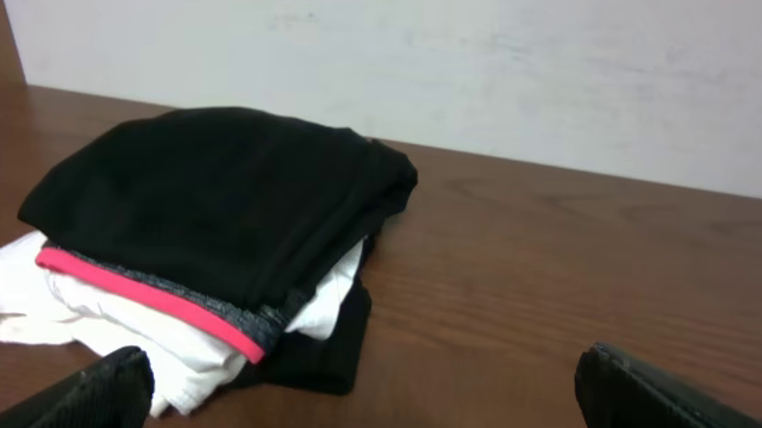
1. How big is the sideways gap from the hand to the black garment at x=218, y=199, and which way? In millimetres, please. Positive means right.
-90
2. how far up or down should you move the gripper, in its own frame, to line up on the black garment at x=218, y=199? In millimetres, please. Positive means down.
44
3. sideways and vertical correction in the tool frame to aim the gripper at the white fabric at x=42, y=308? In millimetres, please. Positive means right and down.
-198, 103
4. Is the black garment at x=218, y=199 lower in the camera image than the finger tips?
no
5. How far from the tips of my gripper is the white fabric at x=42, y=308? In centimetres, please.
26.8
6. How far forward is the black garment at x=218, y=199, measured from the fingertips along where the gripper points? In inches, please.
7.1
